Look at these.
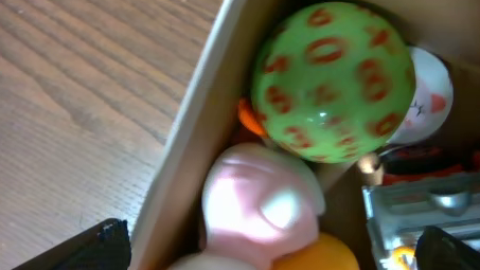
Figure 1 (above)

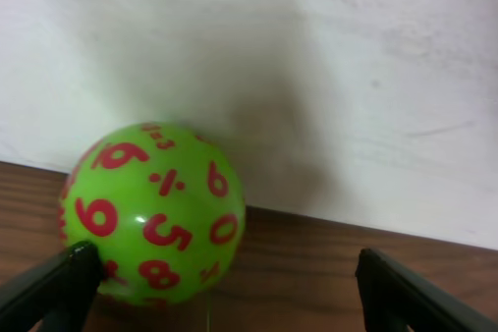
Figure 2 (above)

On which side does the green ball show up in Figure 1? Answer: right
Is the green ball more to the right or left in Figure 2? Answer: left
